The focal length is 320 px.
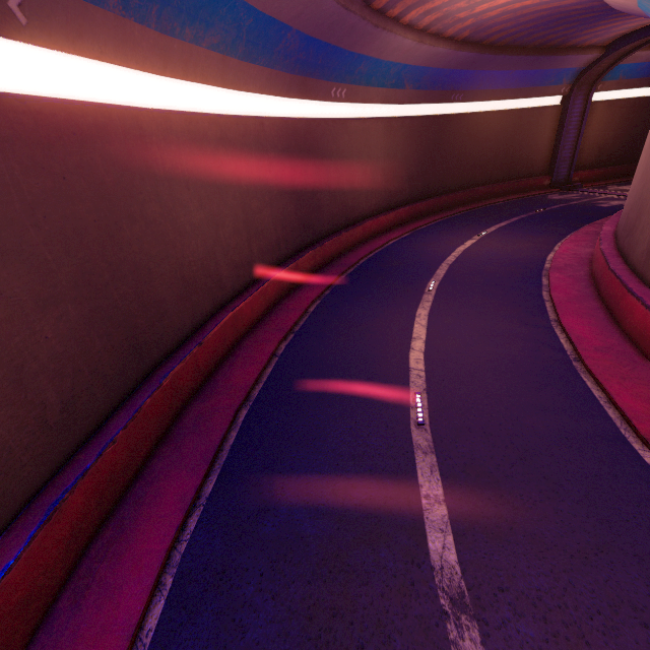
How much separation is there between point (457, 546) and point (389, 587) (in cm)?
142

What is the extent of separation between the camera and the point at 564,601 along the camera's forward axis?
501 cm

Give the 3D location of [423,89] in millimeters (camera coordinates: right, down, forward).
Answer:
(7176, -17216, 23797)

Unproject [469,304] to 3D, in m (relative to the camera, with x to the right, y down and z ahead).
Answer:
(6.16, -0.89, 13.83)

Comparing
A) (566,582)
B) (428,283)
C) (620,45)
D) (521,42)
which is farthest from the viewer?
(620,45)

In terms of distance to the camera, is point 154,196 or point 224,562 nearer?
point 224,562

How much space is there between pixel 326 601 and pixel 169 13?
43.2 feet

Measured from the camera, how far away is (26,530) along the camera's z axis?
5.34 metres

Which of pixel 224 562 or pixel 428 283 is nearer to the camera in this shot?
pixel 224 562

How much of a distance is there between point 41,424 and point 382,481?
6.77 m

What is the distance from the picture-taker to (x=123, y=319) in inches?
318

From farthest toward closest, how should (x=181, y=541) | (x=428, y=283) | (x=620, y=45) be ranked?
(x=620, y=45) > (x=428, y=283) > (x=181, y=541)

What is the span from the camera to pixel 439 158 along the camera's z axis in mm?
28484

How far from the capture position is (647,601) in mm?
4918

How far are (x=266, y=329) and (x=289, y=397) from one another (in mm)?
4283

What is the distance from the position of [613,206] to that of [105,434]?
3582cm

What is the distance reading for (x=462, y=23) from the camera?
19.0 m

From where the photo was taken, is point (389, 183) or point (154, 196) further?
point (389, 183)

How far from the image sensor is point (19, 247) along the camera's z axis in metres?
5.74

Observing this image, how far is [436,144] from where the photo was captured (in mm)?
27656

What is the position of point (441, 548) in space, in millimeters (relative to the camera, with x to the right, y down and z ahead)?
(2076, 3997, 5801)

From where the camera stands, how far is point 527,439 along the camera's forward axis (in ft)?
25.1

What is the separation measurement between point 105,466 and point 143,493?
3.48 feet
